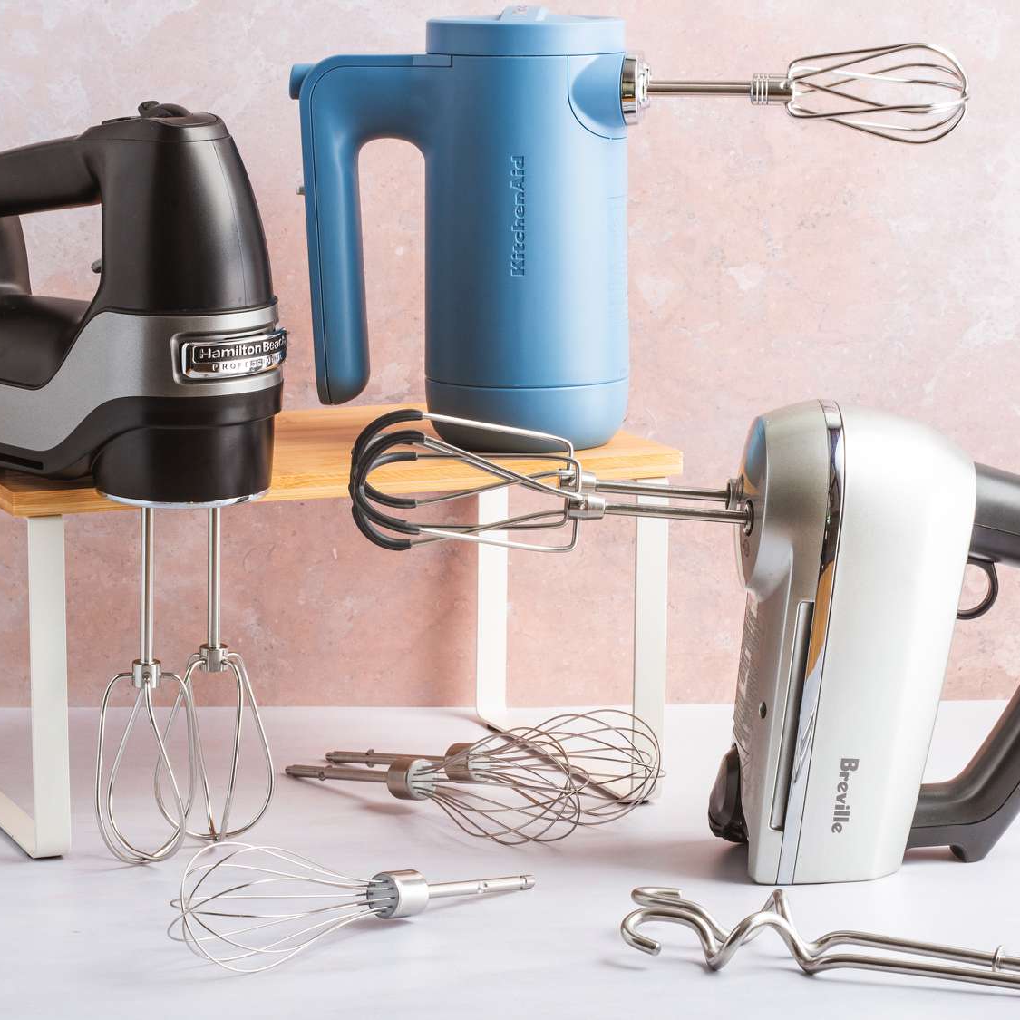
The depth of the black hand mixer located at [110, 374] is 108.5 centimeters.
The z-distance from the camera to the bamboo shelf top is 116.8 centimeters.
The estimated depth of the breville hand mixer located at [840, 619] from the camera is 107.5 centimeters.
